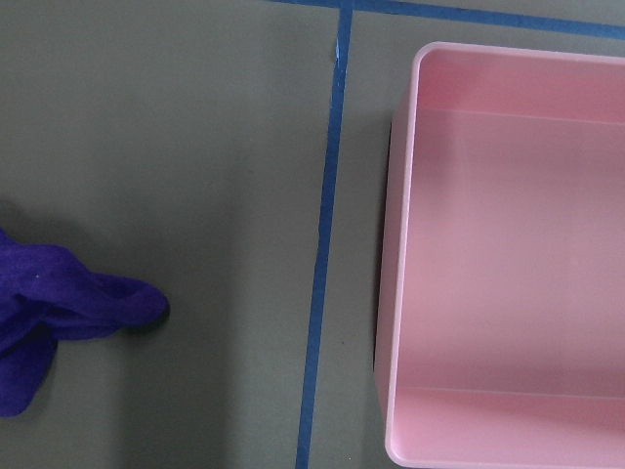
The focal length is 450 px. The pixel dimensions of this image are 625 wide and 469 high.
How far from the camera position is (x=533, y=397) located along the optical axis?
14.20 inches

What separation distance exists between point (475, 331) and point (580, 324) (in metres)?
0.09

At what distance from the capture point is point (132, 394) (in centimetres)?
35.7

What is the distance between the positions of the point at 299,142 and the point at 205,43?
0.10 m

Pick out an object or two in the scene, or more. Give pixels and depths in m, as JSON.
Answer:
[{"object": "pink bin", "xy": [508, 254], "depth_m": 0.358}, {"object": "purple cloth", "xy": [59, 313], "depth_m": 0.336}]

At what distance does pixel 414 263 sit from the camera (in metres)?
0.36

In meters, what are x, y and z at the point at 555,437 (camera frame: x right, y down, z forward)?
(0.160, 0.135, 0.298)

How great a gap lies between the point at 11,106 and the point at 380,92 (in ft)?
0.94

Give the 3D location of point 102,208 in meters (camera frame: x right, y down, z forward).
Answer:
(-0.165, -0.019, 0.353)

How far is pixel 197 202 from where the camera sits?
354mm

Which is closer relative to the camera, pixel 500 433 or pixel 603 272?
pixel 500 433

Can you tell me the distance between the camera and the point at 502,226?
1.173ft

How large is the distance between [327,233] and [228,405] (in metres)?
0.16

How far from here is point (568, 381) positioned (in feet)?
1.19

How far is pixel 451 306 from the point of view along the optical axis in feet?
1.18

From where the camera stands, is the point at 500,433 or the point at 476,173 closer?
the point at 500,433

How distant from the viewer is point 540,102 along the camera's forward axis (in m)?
0.33
